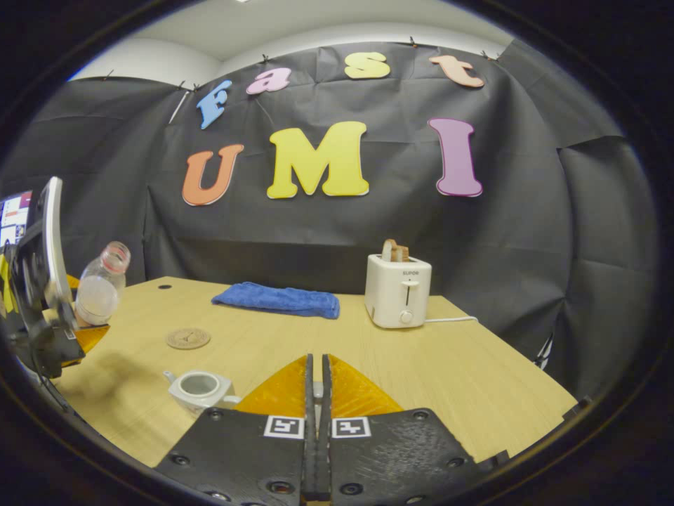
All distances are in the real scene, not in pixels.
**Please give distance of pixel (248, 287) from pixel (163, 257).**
589 mm

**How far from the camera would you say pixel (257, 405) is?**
74 mm

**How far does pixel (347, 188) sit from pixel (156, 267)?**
989 mm

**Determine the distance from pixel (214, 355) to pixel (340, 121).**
861 mm

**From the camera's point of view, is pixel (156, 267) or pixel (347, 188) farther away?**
pixel (156, 267)

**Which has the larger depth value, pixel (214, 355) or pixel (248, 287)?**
pixel (248, 287)

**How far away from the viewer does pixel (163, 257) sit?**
847 mm

